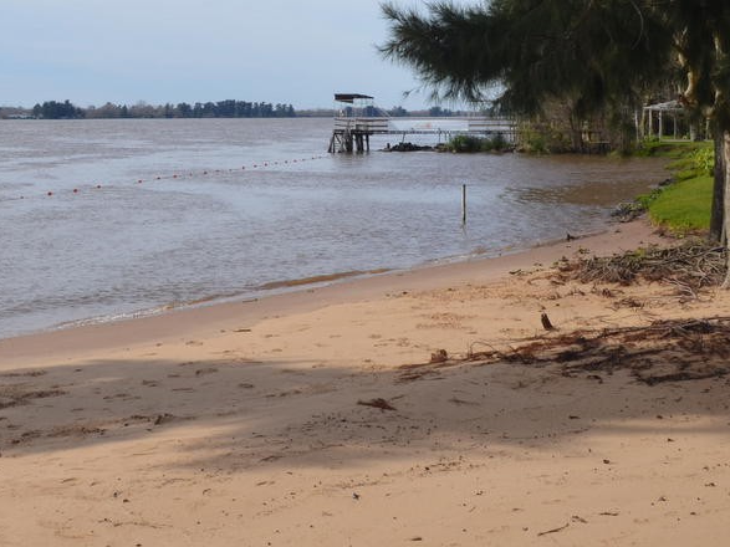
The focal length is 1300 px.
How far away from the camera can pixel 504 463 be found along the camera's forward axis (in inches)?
234

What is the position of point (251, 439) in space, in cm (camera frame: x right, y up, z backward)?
(-57, -84, -655)

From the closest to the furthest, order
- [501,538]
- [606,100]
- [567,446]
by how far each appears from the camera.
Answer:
[501,538], [567,446], [606,100]

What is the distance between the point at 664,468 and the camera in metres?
5.77

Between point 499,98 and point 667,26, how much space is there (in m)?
1.27

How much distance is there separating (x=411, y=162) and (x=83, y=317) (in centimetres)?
4662

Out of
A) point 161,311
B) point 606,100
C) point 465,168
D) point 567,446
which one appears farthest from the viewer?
point 465,168

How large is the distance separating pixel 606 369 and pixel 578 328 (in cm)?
195

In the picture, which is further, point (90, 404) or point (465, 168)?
point (465, 168)

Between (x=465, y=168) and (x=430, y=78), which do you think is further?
(x=465, y=168)

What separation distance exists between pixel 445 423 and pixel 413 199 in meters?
27.9

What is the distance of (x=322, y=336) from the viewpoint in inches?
412

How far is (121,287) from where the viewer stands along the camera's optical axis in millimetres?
17169

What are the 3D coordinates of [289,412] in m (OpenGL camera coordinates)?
(-0.42, -0.77, -7.20)

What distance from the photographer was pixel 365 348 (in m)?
9.59

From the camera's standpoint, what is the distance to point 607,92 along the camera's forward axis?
7.88m

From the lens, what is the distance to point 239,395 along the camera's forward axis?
8028 mm

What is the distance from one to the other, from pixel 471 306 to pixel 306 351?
2.43 metres

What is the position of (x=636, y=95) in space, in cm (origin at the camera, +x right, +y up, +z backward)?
(177, 117, -862)

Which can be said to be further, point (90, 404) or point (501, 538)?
point (90, 404)

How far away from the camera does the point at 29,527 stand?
524 centimetres

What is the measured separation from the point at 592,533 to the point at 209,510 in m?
1.57

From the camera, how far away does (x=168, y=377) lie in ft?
29.5
